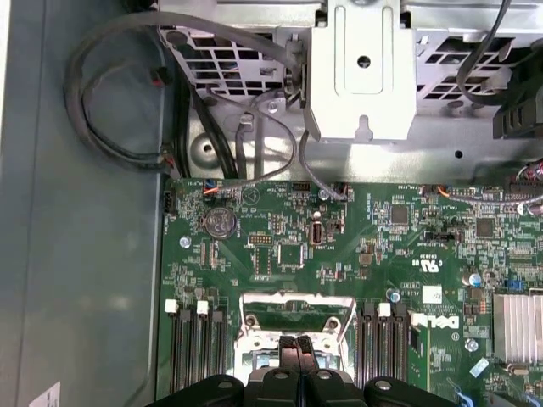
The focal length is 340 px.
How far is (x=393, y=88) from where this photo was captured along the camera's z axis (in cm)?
15.1

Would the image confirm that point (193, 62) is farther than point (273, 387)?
Yes

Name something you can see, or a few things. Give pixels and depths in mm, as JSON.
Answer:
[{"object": "finned heat sink", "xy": [517, 326], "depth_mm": 213}]

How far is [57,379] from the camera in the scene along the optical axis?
0.128m

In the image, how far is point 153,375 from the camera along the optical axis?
22.4 cm

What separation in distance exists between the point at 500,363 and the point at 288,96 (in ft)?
0.725

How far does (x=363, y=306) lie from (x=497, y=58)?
16.2 centimetres

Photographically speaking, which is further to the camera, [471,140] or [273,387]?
[471,140]

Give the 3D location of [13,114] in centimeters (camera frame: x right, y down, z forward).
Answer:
(-8.1, -2.9, 10.4)

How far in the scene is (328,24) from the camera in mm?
155

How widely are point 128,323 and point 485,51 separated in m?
0.242

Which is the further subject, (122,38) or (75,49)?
(122,38)

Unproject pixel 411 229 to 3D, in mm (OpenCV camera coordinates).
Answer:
(96, 14, 228)

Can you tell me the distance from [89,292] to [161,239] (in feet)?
0.288

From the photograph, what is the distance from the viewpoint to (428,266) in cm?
22.7

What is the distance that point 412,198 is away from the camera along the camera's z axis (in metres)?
0.230

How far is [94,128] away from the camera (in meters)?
0.138

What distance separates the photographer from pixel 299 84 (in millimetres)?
178
